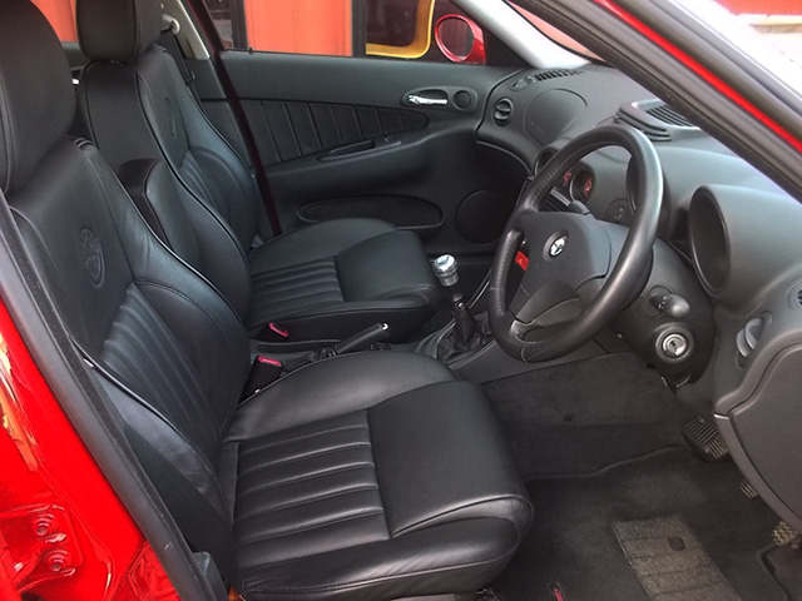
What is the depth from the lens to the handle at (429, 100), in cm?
186.4
